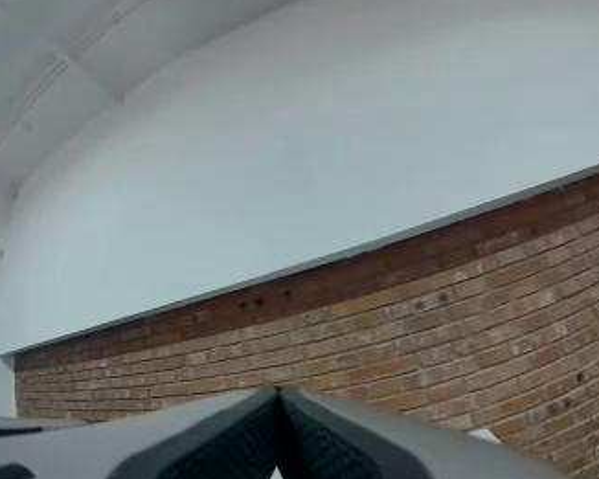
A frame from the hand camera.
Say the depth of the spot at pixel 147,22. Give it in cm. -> 148.9 cm
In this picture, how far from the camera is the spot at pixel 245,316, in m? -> 1.092 m
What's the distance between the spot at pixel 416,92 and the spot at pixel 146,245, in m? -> 1.375 m
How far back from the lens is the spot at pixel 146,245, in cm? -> 120.5 cm
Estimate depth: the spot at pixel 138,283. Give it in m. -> 1.141 m
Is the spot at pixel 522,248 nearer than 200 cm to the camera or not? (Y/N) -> Y
